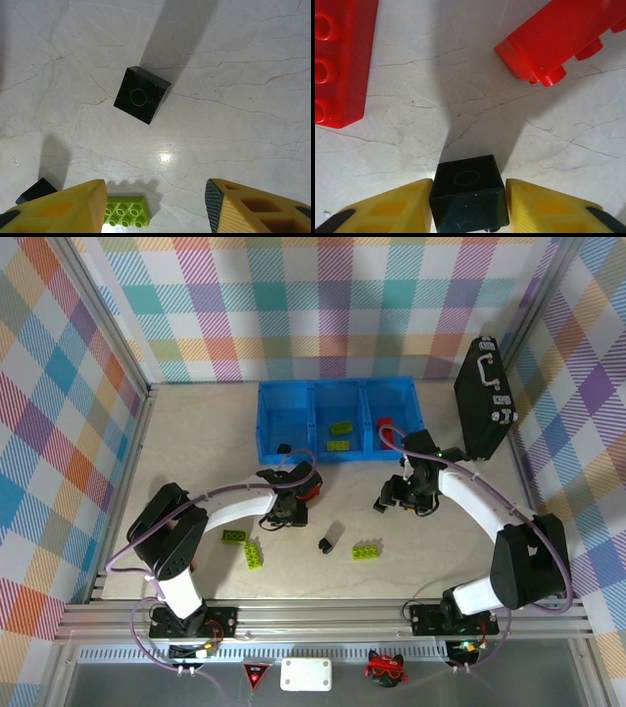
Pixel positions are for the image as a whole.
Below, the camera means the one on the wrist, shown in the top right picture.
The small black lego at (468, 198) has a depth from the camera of 7.7 cm.
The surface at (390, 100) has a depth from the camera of 9.8 cm.
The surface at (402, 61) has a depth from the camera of 9.3 cm.
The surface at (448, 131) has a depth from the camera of 10.2 cm.
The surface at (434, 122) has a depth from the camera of 10.1 cm.
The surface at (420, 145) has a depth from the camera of 10.4 cm.
